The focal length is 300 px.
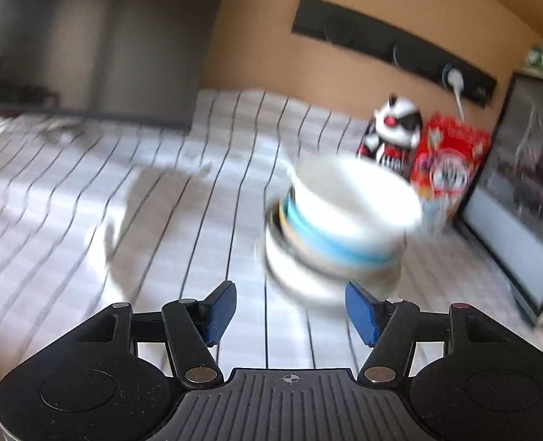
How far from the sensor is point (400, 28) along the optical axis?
487mm

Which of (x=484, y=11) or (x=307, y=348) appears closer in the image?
(x=307, y=348)

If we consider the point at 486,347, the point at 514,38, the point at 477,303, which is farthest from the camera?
the point at 514,38

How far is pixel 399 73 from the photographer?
548mm

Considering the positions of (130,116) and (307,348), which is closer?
(307,348)

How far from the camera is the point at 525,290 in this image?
0.399m

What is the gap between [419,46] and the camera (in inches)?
19.67

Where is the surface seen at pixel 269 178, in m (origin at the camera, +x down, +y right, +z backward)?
(-0.080, -0.004, -0.579)

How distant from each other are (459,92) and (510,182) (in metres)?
0.219

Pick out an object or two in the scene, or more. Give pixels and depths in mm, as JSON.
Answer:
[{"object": "cloth", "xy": [86, 208], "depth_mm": 356}, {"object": "dark panel", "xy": [86, 46], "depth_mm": 411}]

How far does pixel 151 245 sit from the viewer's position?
0.370 metres

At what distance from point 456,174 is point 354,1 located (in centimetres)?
42.2

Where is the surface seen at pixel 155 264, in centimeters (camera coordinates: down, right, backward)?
(5.3, -14.0, -34.7)

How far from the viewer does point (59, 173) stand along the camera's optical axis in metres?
0.379

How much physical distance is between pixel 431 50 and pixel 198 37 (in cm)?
46.9

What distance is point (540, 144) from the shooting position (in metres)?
0.403

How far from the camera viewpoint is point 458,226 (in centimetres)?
63.4

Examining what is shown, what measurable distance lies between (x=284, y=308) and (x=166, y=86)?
398 mm
